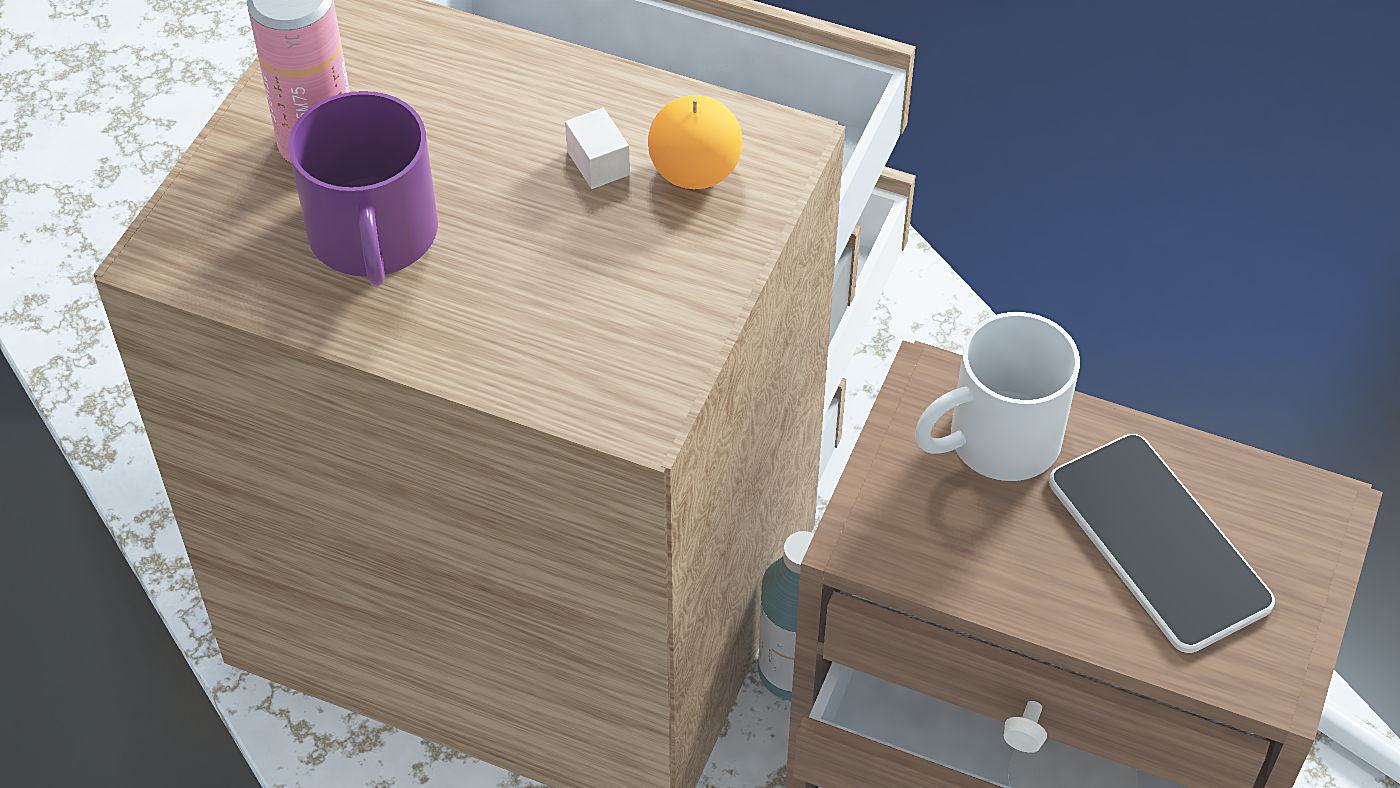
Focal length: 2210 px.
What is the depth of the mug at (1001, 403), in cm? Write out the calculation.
Actual span: about 11.0 cm
Endpoints: (975, 470), (1038, 315)
Span in the image = sqrt((1038 - 975)^2 + (470 - 315)^2) = 167 px
Depth = focal length * actual span / span in the image = 2210 * 11.0 / 167 = 145.6 cm
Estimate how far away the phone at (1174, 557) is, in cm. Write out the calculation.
Actual span: about 15.5 cm
Endpoints: (1091, 451), (1233, 632)
Span in the image = sqrt((1233 - 1091)^2 + (632 - 451)^2) = 230 px
Depth = focal length * actual span / span in the image = 2210 * 15.5 / 230 = 148.9 cm
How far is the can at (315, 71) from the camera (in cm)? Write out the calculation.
Actual span: about 5.2 cm
Endpoints: (264, 83), (344, 65)
Span in the image = sqrt((344 - 264)^2 + (83 - 65)^2) = 82 px
Depth = focal length * actual span / span in the image = 2210 * 5.2 / 82 = 140.1 cm
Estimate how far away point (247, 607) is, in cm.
169.9
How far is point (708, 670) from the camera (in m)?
1.63
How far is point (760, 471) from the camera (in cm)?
158.4
